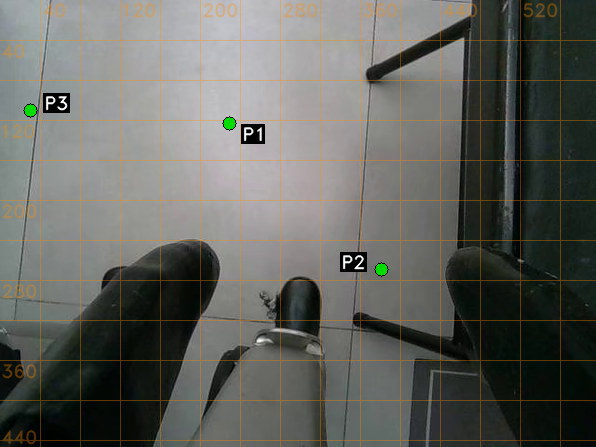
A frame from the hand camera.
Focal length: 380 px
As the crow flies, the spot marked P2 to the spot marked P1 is 0.357 m.
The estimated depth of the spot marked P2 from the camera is 0.641 m.
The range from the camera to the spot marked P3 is 0.632 m.
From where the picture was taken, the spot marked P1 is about 0.637 m away.
